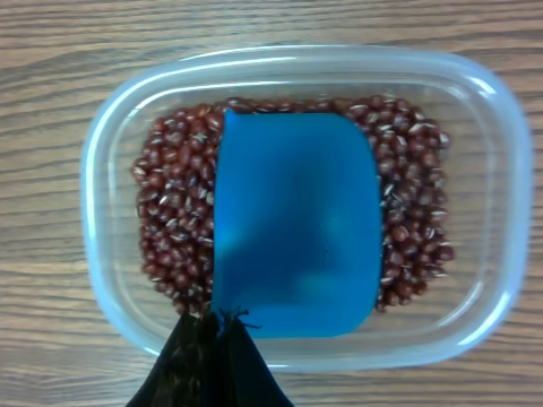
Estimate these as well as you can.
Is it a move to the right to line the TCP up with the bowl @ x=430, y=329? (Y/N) Y
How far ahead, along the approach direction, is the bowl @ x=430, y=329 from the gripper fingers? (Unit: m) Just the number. 0.088
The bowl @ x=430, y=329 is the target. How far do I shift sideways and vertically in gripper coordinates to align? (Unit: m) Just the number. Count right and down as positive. [0.120, 0.081]
